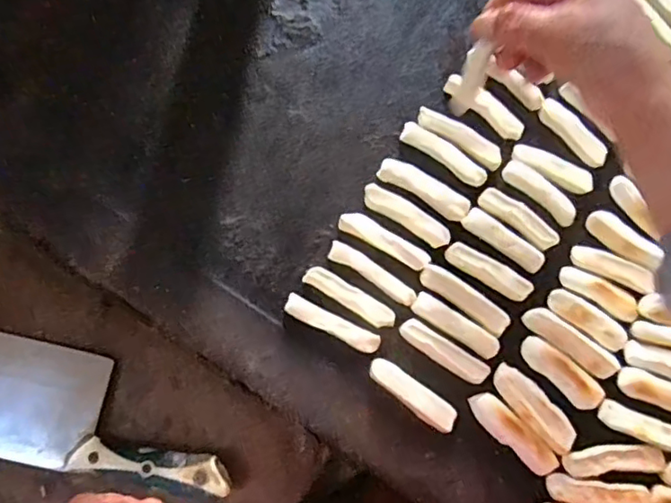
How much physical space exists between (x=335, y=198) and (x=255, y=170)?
6.9cm

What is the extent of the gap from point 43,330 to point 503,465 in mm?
386

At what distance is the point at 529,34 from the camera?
352mm

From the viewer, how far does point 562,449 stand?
42.5 cm

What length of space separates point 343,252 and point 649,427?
0.261m

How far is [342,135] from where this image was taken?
48.0 centimetres

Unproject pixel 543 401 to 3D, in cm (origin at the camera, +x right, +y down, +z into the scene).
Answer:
(15.3, 11.0, 42.9)

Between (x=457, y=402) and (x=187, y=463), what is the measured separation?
0.708 ft

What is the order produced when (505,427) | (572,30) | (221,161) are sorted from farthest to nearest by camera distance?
(221,161), (505,427), (572,30)

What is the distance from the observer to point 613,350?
44.1cm

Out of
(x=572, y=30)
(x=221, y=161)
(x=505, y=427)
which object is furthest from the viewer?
(x=221, y=161)

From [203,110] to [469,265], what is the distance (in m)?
0.247

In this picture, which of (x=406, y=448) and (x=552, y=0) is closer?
(x=552, y=0)

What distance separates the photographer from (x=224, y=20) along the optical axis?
492mm

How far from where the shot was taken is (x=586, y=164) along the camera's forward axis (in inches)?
18.73

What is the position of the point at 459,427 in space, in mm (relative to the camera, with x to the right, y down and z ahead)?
(92, 131, 434)

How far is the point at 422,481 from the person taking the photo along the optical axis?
43.1 centimetres

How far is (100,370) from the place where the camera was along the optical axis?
481 mm

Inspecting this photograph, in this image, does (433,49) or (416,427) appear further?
(433,49)

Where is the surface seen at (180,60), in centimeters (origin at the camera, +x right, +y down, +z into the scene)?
(-12.8, -15.8, 48.3)

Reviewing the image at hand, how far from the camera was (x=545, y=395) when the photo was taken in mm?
431

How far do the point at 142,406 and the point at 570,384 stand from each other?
33.8cm

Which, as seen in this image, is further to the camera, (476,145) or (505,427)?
(476,145)
